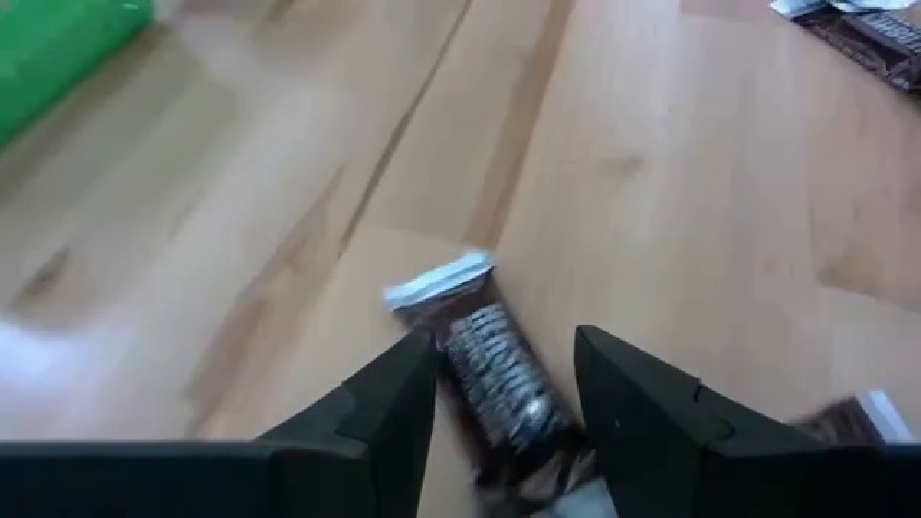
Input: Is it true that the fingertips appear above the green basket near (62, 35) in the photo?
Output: no
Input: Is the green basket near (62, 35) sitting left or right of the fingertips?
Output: left
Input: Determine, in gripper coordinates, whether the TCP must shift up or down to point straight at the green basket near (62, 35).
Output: up
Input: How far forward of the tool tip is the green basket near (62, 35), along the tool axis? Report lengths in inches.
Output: 3.7
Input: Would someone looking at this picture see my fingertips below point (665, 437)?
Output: no
